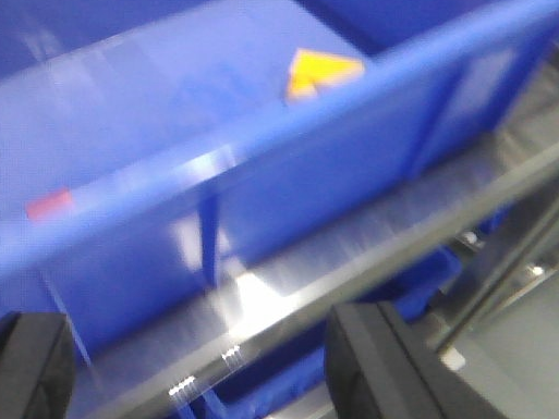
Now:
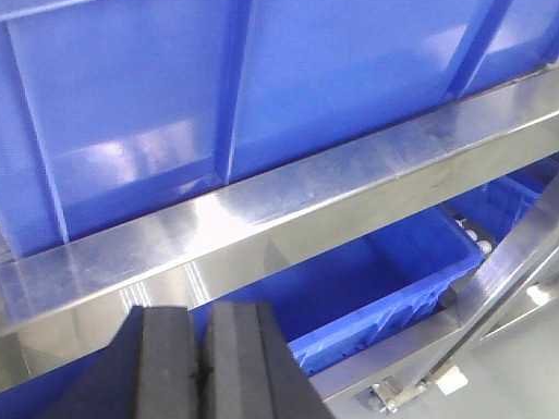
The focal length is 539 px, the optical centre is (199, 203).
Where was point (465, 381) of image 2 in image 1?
[464, 361]
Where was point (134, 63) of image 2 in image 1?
[129, 246]
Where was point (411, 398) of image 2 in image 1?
hidden
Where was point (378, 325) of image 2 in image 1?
hidden
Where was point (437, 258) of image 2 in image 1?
[422, 266]
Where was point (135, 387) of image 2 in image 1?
on the gripper
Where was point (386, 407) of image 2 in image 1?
hidden
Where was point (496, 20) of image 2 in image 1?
[431, 127]
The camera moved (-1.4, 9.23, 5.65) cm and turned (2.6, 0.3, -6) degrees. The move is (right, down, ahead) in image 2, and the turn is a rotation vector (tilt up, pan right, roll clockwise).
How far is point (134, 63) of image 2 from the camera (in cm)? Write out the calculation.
Match in image 1: (129, 246)
Lens distortion: small
With the camera's turn undone = (129, 246) rotated by (-2.6, -0.3, 6) degrees = (120, 263)
Disparity in y = 263 − 63 = 200 px
Pixels from centre = 263 − 203 = 60 px
Depth = (focal length × move down − pixels from centre × move ahead) / disparity = (539 × 9.23 − 60 × 5.65) / 200 = (4974.97 − 339) / 200 = 4635.97 / 200 = 23.2 cm
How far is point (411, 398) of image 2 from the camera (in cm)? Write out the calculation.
Match in image 1: hidden, so can't triangulate
Depth by eye ≈ 111.4 cm
